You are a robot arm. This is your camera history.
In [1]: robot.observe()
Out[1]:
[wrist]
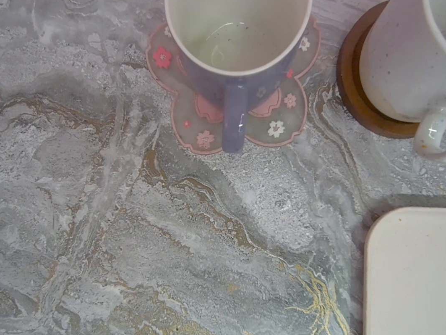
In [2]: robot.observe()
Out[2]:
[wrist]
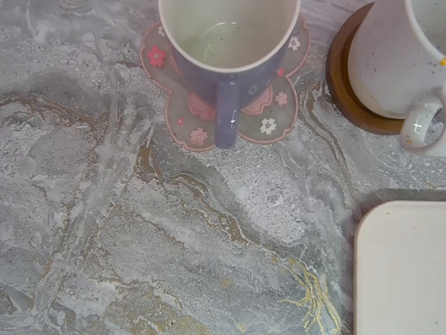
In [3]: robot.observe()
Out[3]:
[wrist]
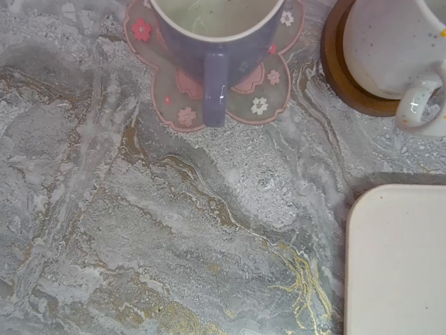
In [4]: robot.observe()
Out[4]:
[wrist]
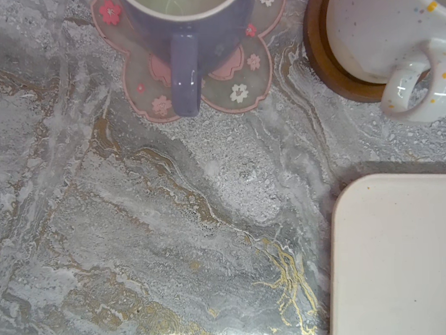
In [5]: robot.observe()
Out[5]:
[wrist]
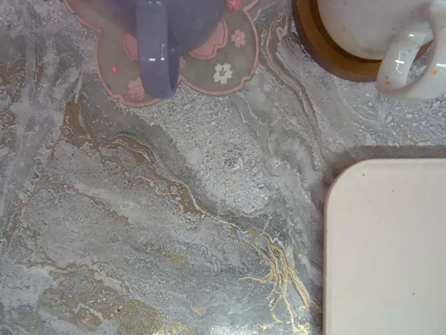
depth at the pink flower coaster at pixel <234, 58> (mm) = 218
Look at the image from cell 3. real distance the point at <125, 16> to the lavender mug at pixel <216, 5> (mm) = 80
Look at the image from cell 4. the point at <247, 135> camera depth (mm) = 235
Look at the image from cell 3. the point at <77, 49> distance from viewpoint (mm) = 257
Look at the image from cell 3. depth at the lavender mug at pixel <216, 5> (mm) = 257
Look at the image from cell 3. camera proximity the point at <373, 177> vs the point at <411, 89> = point at <411, 89>
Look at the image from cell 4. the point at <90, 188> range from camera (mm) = 230
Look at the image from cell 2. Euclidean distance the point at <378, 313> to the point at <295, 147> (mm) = 152
